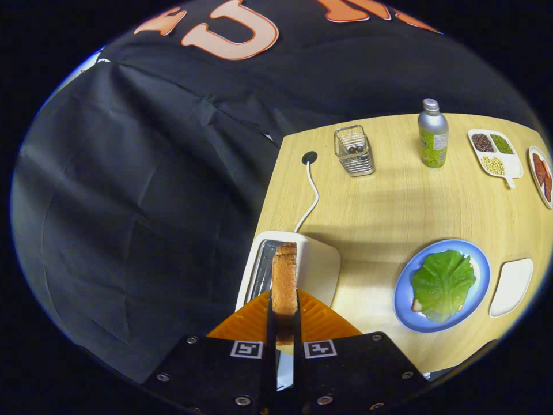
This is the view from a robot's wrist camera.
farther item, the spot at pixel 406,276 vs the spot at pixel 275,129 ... the spot at pixel 275,129
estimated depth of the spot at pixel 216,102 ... 28in
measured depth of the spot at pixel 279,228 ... 21in
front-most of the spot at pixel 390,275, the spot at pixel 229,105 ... the spot at pixel 390,275
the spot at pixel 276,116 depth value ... 34in
